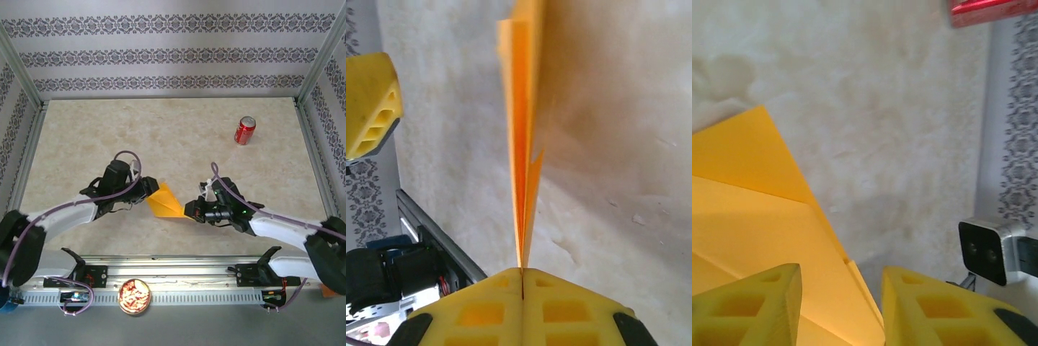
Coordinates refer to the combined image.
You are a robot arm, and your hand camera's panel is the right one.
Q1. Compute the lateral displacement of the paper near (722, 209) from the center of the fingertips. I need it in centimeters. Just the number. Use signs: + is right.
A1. -6.0

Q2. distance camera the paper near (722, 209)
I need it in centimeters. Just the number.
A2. 14.3

